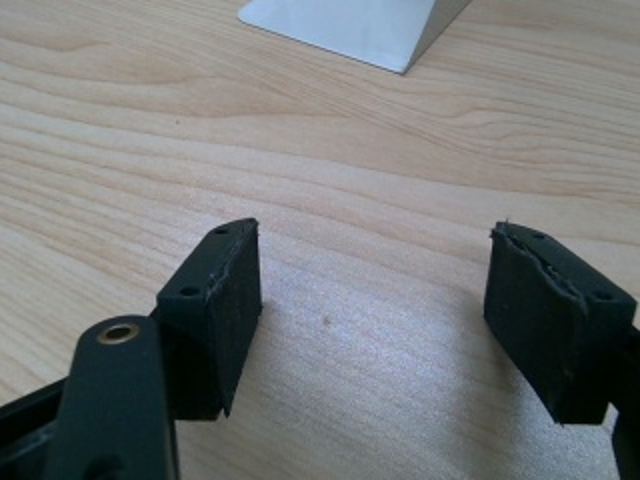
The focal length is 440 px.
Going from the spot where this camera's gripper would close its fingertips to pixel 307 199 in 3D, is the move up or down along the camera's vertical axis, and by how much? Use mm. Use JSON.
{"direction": "up", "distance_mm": 18}

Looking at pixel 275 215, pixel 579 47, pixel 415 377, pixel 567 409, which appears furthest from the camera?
pixel 579 47

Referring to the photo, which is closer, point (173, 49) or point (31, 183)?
point (31, 183)

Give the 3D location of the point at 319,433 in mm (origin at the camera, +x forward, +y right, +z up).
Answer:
(90, 0, -40)

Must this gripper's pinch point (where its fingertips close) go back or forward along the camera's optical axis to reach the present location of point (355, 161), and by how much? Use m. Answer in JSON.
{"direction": "forward", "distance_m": 0.025}

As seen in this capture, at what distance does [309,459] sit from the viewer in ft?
0.286

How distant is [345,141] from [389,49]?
2.13 inches

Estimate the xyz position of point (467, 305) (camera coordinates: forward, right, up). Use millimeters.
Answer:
(106, 36, -16)

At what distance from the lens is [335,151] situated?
0.458ft

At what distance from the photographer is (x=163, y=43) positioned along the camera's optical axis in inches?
7.07

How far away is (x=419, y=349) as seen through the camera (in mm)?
100

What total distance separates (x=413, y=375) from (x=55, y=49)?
0.185m

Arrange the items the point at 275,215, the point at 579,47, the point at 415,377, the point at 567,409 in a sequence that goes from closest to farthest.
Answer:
the point at 567,409, the point at 415,377, the point at 275,215, the point at 579,47

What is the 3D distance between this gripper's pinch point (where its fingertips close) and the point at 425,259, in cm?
1.4

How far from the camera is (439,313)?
0.344 ft

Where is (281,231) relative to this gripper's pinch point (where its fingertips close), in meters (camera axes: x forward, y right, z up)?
(0.009, -0.025, 0.009)

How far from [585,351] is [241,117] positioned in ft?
0.411

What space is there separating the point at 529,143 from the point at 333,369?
9.9 centimetres

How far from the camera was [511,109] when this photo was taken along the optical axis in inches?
5.94

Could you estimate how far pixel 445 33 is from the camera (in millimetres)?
181

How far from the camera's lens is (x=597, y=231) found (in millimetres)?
118

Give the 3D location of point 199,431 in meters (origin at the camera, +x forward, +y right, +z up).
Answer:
(0.091, -0.025, -0.039)

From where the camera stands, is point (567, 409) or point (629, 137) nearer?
point (567, 409)

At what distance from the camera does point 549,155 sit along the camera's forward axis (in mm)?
136

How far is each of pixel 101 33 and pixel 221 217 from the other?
11.8 cm

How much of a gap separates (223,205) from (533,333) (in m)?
0.088

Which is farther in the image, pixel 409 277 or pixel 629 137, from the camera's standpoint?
pixel 629 137
